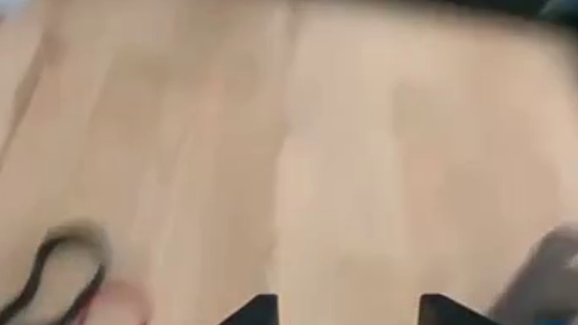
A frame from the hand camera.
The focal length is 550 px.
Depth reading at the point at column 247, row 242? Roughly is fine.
Approximately 364mm.

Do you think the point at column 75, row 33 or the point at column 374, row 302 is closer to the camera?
The point at column 374, row 302 sits closer.

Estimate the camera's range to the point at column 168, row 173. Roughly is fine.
Depth: 391mm.

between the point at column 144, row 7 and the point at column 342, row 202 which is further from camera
I'd go with the point at column 144, row 7.

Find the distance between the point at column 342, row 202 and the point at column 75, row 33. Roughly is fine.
Just about 263mm.

